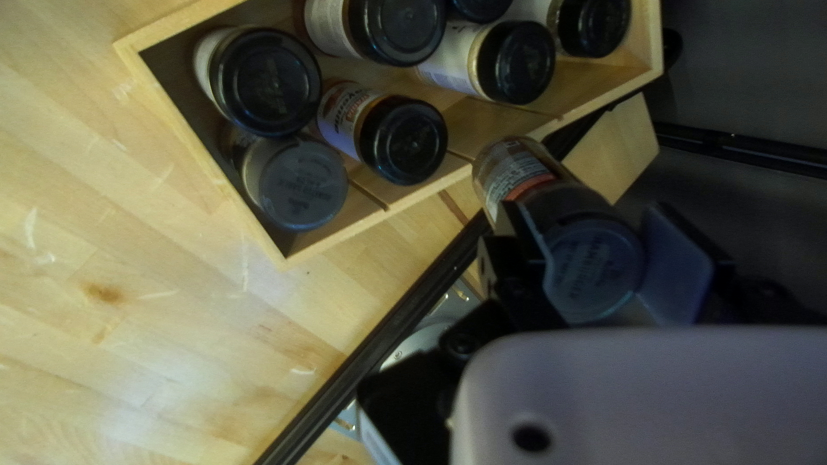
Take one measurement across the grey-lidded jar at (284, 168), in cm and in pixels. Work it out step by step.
Real span ≈ 4.1 cm
Endpoints: (277, 226), (289, 136)
Span in pixels = √((289 - 277)² + (226 - 136)²) = 91 px
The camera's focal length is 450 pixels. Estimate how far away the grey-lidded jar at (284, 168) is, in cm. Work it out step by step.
Distance from the camera = focal length × real span / span in pixels = 450 × 4.1 / 91 = 20.3 cm
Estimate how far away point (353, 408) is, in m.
0.430
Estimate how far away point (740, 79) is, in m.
0.571
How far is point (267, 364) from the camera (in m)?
0.373
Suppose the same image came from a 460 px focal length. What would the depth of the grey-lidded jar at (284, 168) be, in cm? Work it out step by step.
Distance from the camera = focal length × real span / span in pixels = 460 × 4.1 / 91 = 20.7 cm
